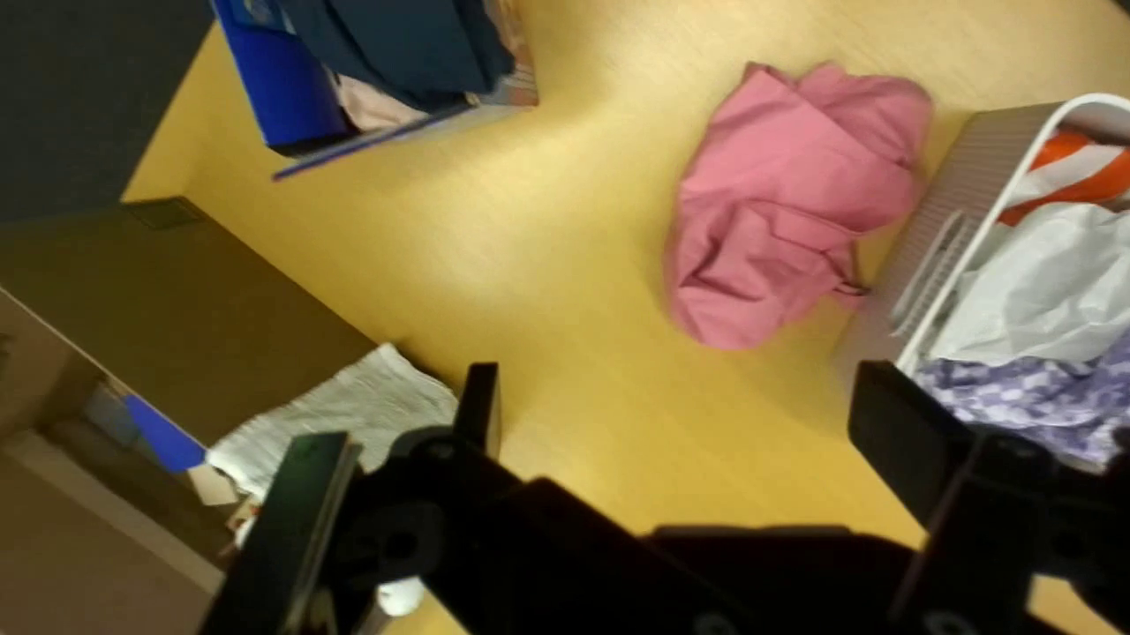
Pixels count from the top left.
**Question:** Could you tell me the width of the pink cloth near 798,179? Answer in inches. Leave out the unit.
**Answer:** 7.1

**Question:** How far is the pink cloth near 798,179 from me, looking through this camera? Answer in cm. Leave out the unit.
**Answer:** 57.1

